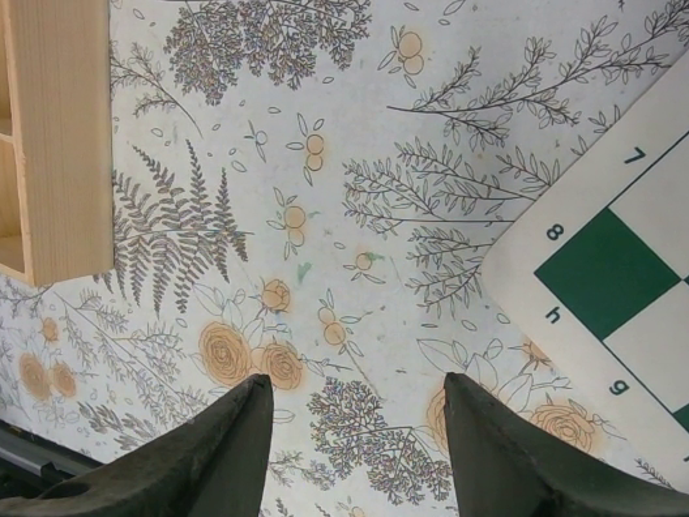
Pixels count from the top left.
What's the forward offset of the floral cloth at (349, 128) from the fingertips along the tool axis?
143 millimeters
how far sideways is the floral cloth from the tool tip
4 millimeters to the left
